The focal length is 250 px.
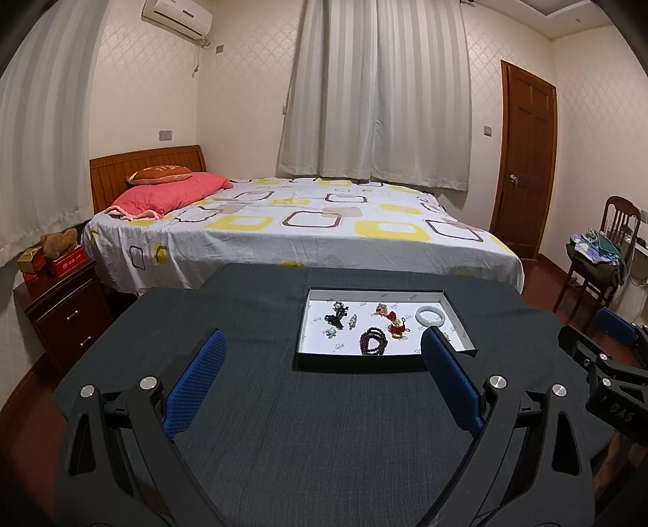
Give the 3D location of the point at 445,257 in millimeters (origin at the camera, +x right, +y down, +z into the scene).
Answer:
(385, -13, 732)

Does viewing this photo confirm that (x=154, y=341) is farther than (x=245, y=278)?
No

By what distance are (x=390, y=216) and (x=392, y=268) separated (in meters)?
0.33

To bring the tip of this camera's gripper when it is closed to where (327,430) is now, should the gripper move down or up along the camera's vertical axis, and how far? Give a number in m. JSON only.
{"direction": "down", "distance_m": 0.195}

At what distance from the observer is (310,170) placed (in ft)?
6.59

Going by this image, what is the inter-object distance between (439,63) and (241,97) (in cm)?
177.4

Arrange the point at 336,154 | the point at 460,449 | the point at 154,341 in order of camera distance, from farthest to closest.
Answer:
the point at 336,154
the point at 154,341
the point at 460,449

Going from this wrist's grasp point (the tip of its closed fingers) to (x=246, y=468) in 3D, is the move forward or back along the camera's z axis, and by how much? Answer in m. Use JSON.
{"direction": "forward", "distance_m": 0.089}

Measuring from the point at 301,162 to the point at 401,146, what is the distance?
847 millimetres

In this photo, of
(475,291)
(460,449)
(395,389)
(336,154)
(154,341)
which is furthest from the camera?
(336,154)

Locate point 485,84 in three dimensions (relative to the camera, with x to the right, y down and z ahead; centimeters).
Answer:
(147.2, -161.2, 148.1)

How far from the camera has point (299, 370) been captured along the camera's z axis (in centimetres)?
38.5

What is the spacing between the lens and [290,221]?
93.7 centimetres

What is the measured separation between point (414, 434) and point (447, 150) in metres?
2.11

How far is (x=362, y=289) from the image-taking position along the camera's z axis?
0.56 metres

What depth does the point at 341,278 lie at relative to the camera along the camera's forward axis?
702 millimetres

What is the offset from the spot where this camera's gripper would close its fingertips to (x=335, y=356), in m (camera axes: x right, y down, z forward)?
(0.018, 0.114, 0.243)

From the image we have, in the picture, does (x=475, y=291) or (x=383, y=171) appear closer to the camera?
(x=475, y=291)

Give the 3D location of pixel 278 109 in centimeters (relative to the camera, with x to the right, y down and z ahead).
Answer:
(-40.0, -131.8, 185.6)

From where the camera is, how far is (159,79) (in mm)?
1239

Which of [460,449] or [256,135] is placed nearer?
[460,449]

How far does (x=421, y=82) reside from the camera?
1540 mm

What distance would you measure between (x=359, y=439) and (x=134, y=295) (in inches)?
46.55

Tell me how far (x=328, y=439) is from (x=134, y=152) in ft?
6.19

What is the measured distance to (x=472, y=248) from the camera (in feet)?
2.35

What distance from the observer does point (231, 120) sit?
6.261ft

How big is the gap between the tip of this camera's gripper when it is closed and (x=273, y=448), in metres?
0.25
